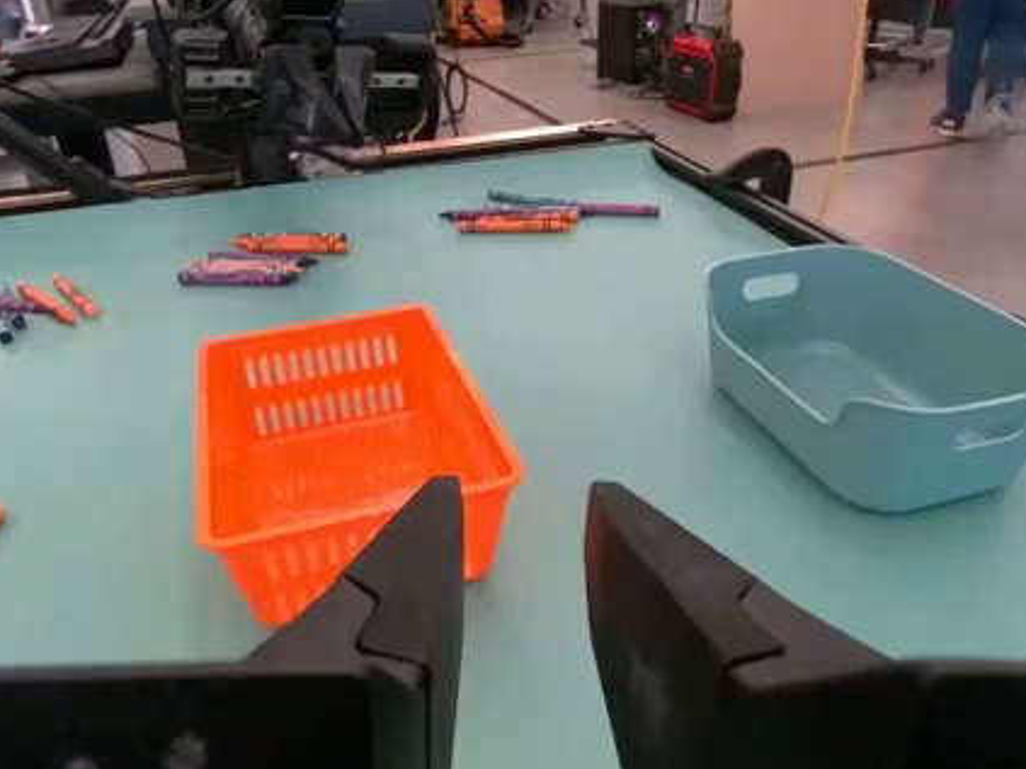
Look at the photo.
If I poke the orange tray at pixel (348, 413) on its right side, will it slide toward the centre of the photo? No.
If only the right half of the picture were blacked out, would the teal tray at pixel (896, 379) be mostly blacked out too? Yes.
